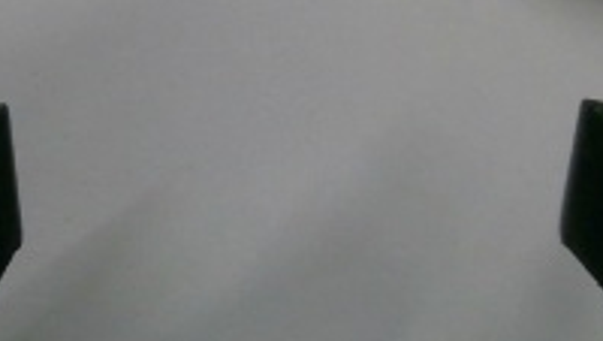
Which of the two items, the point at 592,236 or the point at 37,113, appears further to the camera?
the point at 37,113

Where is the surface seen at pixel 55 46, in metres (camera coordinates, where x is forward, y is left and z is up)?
(0.142, 0.056, 0.028)

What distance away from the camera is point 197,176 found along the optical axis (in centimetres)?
13.2

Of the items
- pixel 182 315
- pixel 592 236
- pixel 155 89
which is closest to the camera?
pixel 592 236

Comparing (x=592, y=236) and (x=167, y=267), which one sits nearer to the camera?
(x=592, y=236)

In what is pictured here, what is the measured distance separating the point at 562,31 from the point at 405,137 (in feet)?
0.174

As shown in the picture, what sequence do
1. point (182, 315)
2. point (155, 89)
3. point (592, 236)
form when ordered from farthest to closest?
point (155, 89) > point (182, 315) > point (592, 236)

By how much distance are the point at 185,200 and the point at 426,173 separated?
0.050 m

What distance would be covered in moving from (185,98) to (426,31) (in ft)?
0.198

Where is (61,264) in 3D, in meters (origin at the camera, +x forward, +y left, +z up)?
(0.119, 0.044, -0.017)

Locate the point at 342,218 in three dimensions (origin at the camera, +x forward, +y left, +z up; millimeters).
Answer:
(132, -7, -9)

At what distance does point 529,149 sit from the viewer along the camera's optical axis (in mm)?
146

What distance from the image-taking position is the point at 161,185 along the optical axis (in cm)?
12.9

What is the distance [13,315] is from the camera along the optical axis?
4.46 inches

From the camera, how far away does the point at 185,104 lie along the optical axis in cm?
13.9

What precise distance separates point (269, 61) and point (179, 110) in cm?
2.4

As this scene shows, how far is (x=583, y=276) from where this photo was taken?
0.133 m

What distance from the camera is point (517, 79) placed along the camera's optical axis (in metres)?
0.155

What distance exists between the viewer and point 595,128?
9.1cm

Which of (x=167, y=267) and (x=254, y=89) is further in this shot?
(x=254, y=89)

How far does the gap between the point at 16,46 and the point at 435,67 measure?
0.096m

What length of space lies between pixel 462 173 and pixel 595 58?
0.161 feet

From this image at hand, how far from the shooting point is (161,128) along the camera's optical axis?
0.445ft
